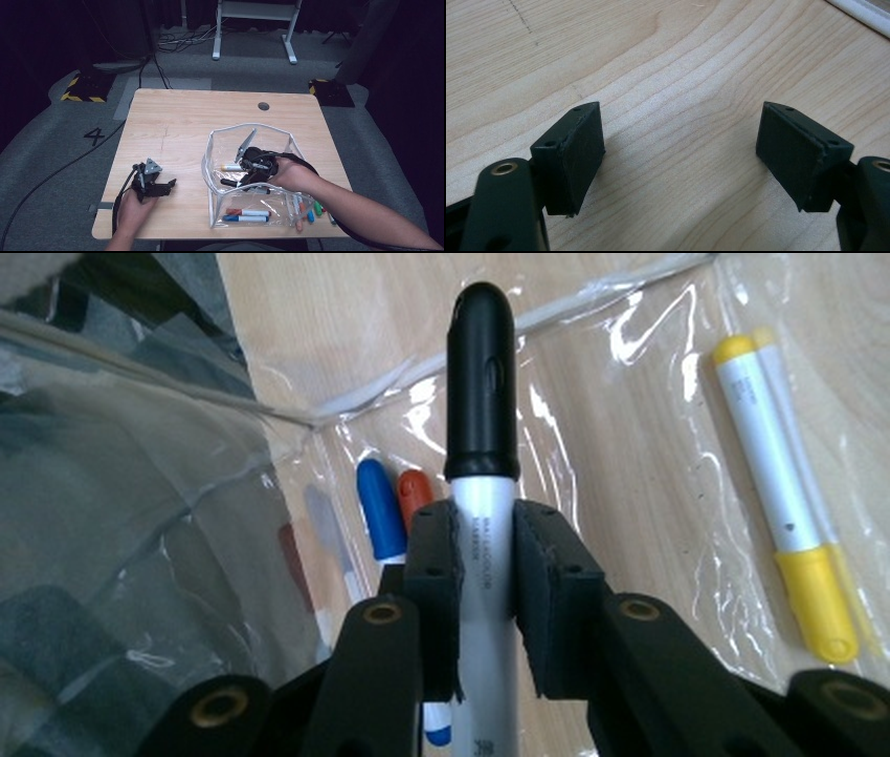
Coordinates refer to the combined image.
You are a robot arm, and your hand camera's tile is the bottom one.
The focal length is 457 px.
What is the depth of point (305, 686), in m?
0.07
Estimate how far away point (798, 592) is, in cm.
17.8
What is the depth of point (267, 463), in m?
0.24
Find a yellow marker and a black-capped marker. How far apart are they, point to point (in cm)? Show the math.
Yellow marker: pixel (783, 506), depth: about 17.6 cm
Black-capped marker: pixel (483, 388), depth: about 10.6 cm
Gap in the image plane: about 12.7 cm
Depth gap = 17.6 - 10.6 = 7.0 cm
Straight-line distance = sqrt(gap in the image plane^2 + depth gap^2) = sqrt(12.7^2 + 7.0^2) = 14.5 cm
